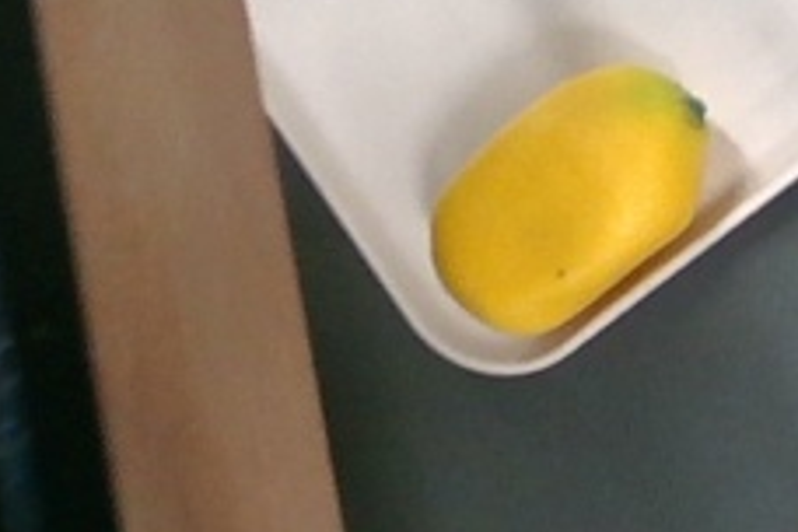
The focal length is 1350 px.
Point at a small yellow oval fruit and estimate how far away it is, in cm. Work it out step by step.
Position in the image: (572, 194)
Edges: (454, 293), (697, 104)
Apparent span = √((697 - 454)² + (293 - 104)²) = 308 px
True span ≈ 7.9 cm
Depth = focal length × true span / apparent span = 1350 × 7.9 / 308 = 34.6 cm
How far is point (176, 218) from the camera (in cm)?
19.7
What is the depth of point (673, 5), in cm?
36.5
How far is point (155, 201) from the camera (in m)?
0.194
